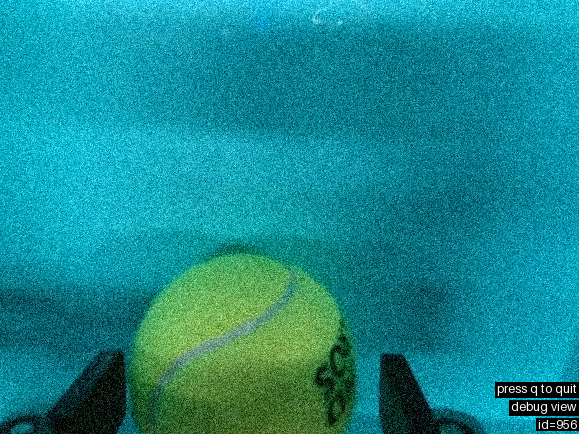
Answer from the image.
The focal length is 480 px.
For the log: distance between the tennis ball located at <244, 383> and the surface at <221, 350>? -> Around 11 mm, point to point.
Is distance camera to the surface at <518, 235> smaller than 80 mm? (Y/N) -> N
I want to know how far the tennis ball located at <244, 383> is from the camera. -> Depth: 130 mm.
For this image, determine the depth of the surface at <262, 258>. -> Maybe 162 mm.
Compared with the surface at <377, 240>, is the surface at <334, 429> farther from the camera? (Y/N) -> N
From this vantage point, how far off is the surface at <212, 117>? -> Roughly 156 mm.
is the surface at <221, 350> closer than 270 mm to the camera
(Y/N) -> Y
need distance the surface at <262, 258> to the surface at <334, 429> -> About 56 mm.
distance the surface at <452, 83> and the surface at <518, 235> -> 64 mm or so.
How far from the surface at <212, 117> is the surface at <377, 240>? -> roughly 73 mm
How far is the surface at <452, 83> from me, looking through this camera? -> Its depth is about 154 mm.
